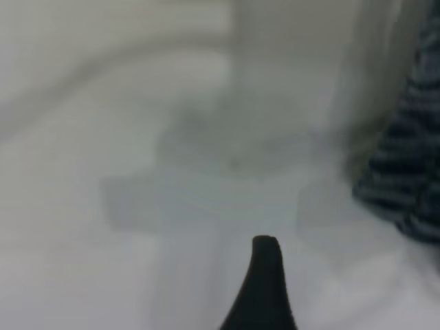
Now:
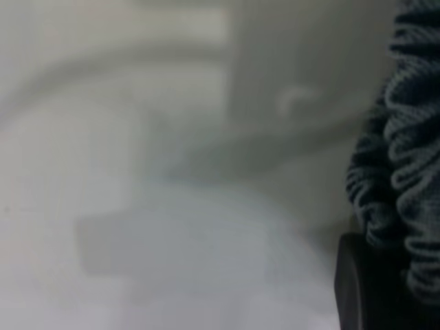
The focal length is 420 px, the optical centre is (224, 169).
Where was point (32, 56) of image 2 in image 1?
out of view
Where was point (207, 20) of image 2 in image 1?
out of view
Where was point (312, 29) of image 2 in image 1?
out of view
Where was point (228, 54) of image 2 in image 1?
out of view
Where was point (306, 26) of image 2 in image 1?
out of view
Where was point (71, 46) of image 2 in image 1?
out of view
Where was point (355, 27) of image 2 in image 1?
out of view
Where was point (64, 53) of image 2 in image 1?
out of view
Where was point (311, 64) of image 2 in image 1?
out of view
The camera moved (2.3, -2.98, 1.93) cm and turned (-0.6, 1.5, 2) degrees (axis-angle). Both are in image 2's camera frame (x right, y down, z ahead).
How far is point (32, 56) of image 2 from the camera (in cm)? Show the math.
Match in image 1: out of view, so can't triangulate
Estimated depth: about 10.1 cm
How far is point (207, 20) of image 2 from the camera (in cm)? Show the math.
Match in image 1: out of view, so can't triangulate
Estimated depth: about 10.2 cm
